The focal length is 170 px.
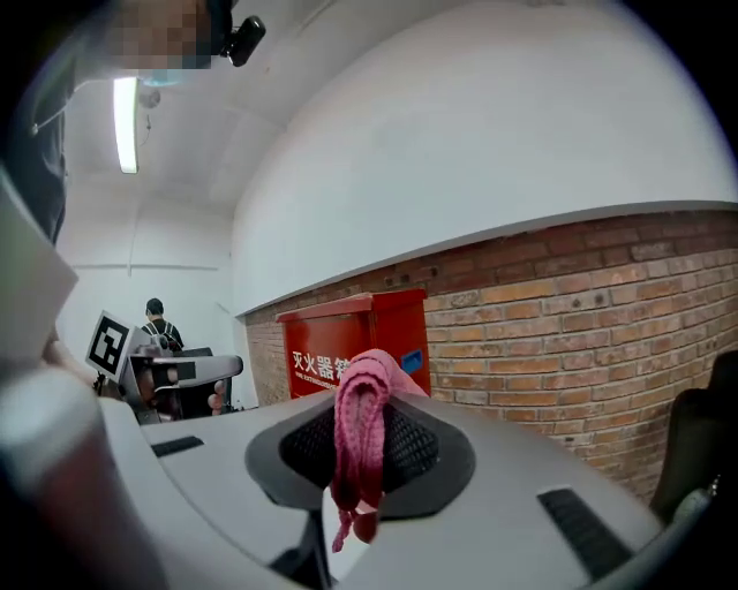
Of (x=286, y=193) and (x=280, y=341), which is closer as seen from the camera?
(x=286, y=193)

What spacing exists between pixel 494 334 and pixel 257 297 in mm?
1592

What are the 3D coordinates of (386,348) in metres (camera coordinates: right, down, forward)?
(0.032, 0.069, 0.249)

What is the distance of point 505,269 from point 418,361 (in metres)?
0.428

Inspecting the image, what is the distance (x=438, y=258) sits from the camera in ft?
1.956

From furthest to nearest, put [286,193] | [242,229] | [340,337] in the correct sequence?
[242,229], [286,193], [340,337]

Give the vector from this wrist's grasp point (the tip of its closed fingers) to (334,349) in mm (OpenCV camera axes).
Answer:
(-45, 30, 186)

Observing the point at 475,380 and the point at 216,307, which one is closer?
the point at 475,380

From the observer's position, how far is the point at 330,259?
2.498ft

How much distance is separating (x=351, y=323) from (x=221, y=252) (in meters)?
2.647

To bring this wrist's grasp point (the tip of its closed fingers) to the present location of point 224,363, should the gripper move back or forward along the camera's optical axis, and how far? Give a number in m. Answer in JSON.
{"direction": "forward", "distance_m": 0.054}

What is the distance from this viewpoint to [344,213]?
0.700m

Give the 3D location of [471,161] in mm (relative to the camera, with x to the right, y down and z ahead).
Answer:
(307, -406, 379)

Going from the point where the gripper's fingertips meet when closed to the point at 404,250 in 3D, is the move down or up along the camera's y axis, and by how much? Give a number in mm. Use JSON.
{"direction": "up", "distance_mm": 216}

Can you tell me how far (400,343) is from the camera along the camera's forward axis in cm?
27.9

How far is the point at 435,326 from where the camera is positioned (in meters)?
0.608

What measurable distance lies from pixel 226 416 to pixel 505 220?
56.9 centimetres

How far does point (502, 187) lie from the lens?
13.39 inches

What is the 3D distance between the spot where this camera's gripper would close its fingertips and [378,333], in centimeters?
13.8

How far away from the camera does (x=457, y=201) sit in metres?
0.421

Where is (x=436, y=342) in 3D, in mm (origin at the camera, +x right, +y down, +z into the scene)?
(262, 152, 605)

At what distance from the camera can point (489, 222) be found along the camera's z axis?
374 mm

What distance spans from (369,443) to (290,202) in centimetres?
129.7

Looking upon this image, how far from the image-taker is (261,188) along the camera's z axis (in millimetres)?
1442

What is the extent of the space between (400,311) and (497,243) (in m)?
0.452

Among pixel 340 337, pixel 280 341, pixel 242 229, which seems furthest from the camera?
pixel 242 229

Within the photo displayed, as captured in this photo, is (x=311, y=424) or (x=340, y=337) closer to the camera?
(x=311, y=424)
